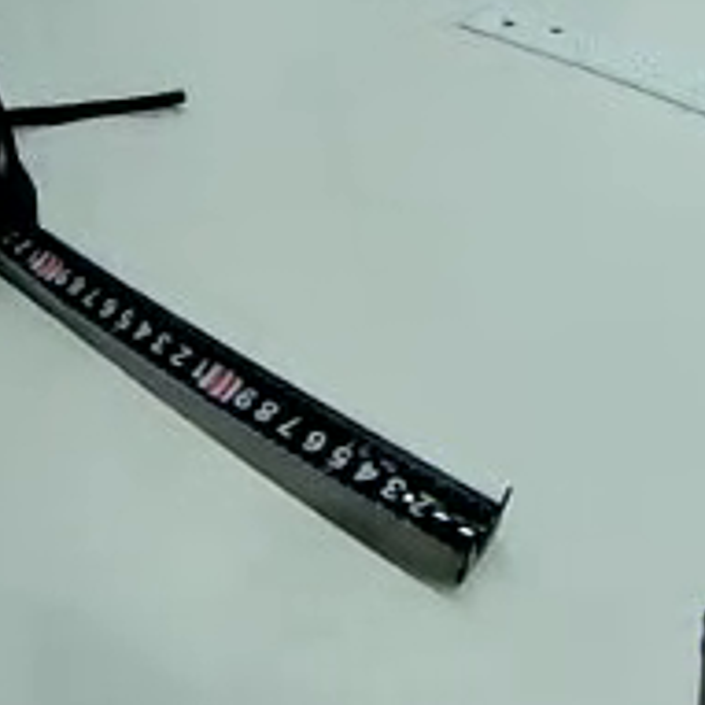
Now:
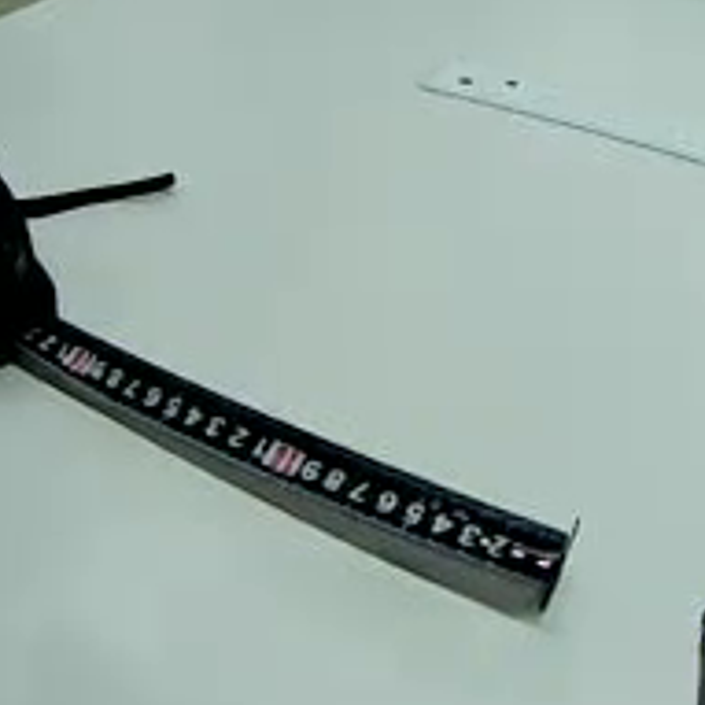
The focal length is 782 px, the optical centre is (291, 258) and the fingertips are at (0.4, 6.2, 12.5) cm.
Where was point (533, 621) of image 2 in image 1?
[448, 592]
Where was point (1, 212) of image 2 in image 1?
out of view
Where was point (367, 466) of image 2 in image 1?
[300, 401]
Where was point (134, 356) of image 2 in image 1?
[98, 266]
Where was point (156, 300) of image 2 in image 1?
[142, 216]
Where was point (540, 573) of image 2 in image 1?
[460, 542]
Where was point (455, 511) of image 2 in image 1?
[383, 460]
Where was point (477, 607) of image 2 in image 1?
[393, 566]
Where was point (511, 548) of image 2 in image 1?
[434, 508]
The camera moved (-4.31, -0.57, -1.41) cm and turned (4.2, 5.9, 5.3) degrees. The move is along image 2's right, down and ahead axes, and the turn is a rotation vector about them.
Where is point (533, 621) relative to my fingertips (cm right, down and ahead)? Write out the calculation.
Match in image 1: (448, 592)
Lens distortion: too large to triangulate
Estimated depth ~ 22.3 cm
Right of the camera ~ 7.8 cm
Down from the camera ~ 11.7 cm
Offset = (right, down, depth) - fingertips = (7.8, 11.7, 22.3) - (0.4, 6.2, 12.5) = (7.4, 5.5, 9.8) cm
Would the fingertips close on that exact spot? no
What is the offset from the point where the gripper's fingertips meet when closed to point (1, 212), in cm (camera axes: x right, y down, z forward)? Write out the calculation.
Match in image 1: out of view, so can't triangulate
Estimated depth ~ 31.5 cm
Right of the camera ~ -12.3 cm
Down from the camera ~ -2.0 cm
Offset = (right, down, depth) - fingertips = (-12.3, -2.0, 31.5) - (0.4, 6.2, 12.5) = (-12.7, -8.2, 19.0) cm
Would the fingertips close on that exact spot? no
